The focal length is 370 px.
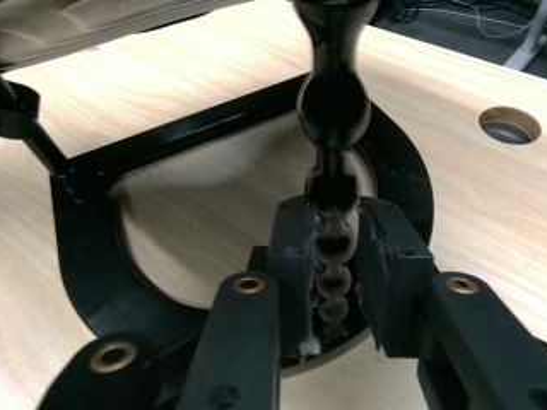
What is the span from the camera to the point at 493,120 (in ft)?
1.033

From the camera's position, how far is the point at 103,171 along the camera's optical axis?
309 mm

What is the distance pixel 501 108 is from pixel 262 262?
1.074 ft

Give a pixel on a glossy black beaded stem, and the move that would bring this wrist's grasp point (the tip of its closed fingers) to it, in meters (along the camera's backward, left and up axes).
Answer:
(332, 110), offset (0.036, 0.005, 0.026)

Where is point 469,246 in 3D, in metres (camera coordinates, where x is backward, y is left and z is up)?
(-0.239, -0.131, -0.028)

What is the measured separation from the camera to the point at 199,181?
30.3cm

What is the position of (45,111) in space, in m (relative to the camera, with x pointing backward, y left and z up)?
(-0.387, 0.227, 0.093)

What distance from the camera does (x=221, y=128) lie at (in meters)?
0.331

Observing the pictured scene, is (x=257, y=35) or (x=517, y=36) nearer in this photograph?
(x=257, y=35)

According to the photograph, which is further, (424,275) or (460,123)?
(460,123)

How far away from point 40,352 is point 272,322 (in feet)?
0.757

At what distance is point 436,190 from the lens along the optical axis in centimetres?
27.1

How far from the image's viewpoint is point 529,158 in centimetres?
28.0

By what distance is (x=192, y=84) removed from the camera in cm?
38.9

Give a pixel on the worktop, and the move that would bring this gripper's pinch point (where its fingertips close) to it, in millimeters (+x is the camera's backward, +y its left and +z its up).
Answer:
[539, 222], offset (-132, -167, -6)

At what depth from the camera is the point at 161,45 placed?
44.7 cm

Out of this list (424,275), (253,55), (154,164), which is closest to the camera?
(424,275)

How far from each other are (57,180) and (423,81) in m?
0.332

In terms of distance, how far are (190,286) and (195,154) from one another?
123 millimetres
